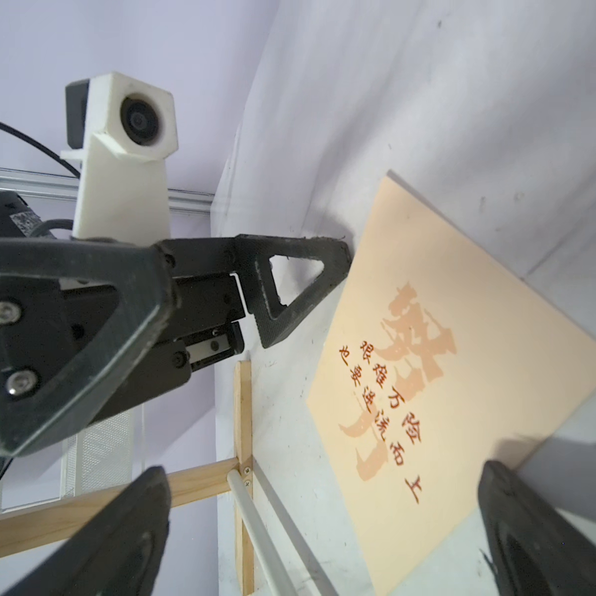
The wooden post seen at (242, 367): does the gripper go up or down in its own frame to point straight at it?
Down.
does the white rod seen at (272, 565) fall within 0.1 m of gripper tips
No.
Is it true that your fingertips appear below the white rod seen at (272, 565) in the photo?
No.
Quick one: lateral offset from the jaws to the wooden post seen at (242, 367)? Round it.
Left by 3 in.
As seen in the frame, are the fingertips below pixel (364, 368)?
Yes.
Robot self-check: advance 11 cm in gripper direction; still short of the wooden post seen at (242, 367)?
Yes.
